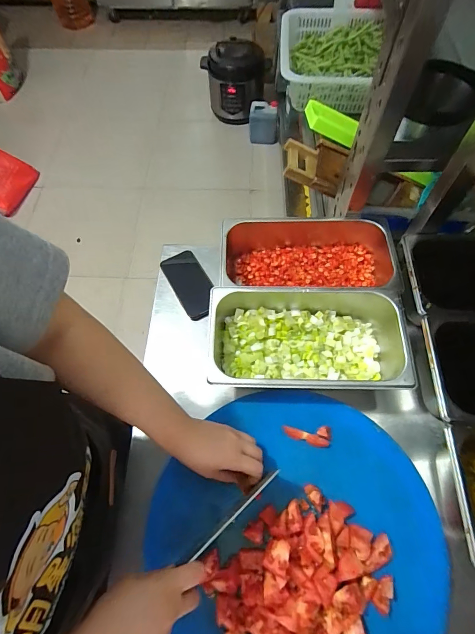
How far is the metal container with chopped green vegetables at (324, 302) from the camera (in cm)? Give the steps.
Edges: (208, 336), (408, 340)
Actual size ≈ 35.0 cm
Size in the image = √((408 - 208)² + (340 - 336)²) = 200 px
Focal length ≈ 340 px
Distance from the camera = focal length · actual size / size in the image = 340 · 35.0 / 200 = 59.5 cm
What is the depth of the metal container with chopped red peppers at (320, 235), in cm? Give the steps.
Edges: (221, 250), (394, 256)
Actual size ≈ 33.8 cm
Size in the image = √((394 - 221)² + (256 - 250)²) = 173 px
Distance from the camera = focal length · actual size / size in the image = 340 · 33.8 / 173 = 66.4 cm
